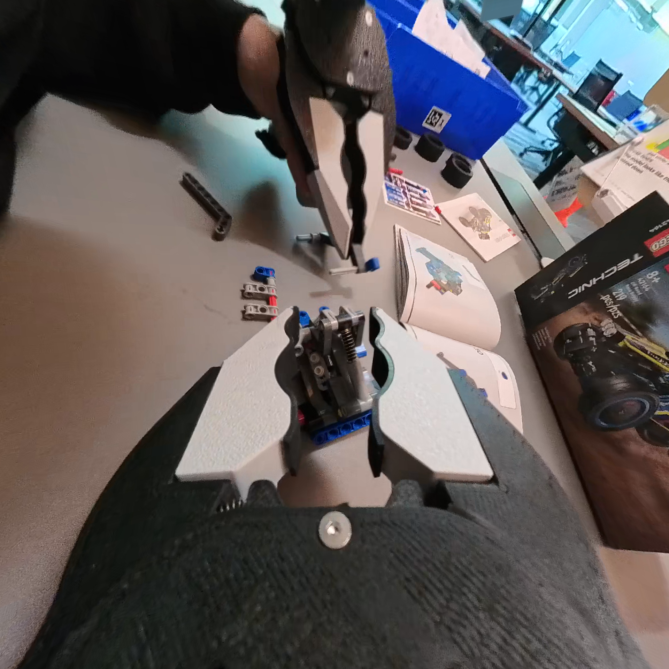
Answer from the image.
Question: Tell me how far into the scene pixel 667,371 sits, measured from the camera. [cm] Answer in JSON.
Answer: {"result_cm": 20.1}

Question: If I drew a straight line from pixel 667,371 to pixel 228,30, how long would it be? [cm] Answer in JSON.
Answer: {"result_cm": 39.2}

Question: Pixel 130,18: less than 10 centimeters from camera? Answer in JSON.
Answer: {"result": false}

